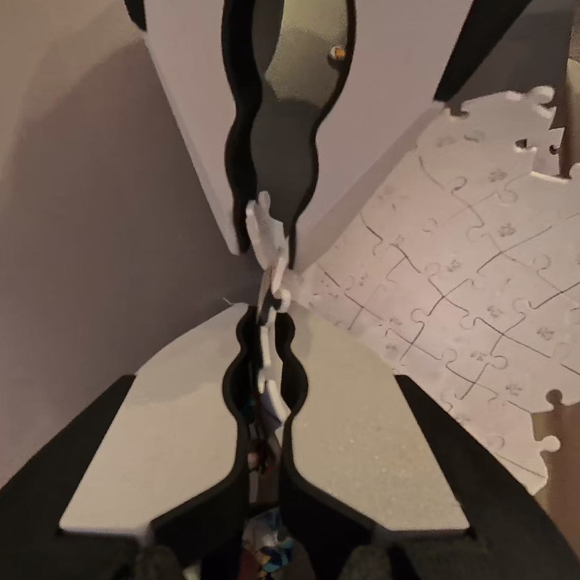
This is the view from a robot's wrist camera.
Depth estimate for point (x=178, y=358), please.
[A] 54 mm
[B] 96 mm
[B]
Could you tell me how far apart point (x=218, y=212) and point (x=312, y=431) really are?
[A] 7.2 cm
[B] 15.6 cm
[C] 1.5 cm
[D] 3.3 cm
[A]
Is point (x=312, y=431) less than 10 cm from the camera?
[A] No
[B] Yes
[B]
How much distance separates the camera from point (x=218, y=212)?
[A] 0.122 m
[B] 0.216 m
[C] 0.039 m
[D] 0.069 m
[A]
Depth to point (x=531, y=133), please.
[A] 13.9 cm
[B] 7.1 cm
[A]
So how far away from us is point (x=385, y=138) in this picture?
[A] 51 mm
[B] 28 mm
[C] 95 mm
[C]
